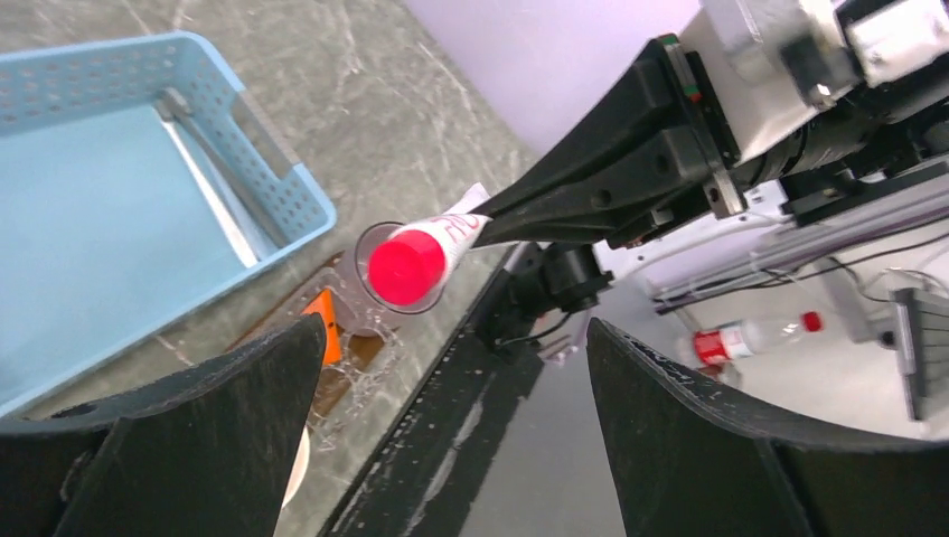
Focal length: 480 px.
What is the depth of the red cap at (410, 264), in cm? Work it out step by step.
Actual span ~ 3.1 cm
Edge pixels: (374, 290), (439, 244)
Span in pixels = sqrt((439 - 374)**2 + (290 - 244)**2) = 80 px
Depth = focal length * actual span / span in pixels = 480 * 3.1 / 80 = 18.6 cm
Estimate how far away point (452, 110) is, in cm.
73.8
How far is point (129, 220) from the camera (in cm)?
40.6
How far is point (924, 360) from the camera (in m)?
0.53
